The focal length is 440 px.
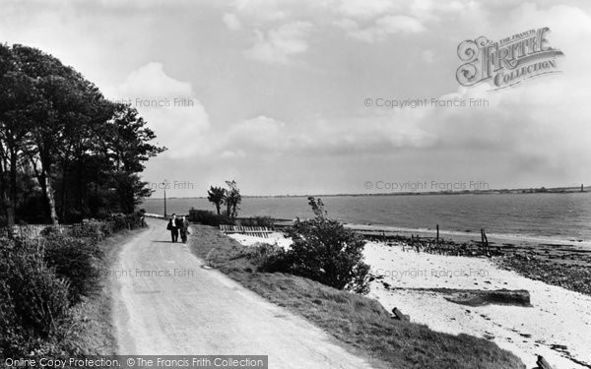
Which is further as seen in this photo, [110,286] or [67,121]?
[67,121]

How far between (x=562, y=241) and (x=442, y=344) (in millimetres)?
56209

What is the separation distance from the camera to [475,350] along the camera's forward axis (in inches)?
409

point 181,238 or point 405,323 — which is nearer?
point 405,323

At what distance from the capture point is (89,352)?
9.04 metres

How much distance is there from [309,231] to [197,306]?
7.18 meters

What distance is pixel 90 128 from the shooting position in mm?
38969

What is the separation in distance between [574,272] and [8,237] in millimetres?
38562

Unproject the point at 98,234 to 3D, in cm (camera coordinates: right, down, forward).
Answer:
(-1142, 292, 2544)

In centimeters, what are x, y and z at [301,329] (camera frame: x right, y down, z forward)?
(17, 374, 1130)

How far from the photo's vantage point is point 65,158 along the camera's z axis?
44.2 m

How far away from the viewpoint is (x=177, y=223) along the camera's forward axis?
28.9 m

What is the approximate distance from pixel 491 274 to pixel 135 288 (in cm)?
2755

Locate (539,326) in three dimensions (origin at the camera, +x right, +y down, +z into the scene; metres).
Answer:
(10.85, 6.31, 19.48)

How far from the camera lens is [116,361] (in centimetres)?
892

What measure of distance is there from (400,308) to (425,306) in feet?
5.82

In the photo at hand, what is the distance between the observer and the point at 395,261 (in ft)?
123

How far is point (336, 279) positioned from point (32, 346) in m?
12.1

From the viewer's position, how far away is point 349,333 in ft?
36.3

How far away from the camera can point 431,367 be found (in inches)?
363

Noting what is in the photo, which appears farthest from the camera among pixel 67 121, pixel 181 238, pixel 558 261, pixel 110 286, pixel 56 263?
pixel 558 261

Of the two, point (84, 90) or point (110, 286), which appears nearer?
point (110, 286)

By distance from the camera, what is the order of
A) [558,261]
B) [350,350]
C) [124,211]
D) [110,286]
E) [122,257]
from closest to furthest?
1. [350,350]
2. [110,286]
3. [122,257]
4. [558,261]
5. [124,211]
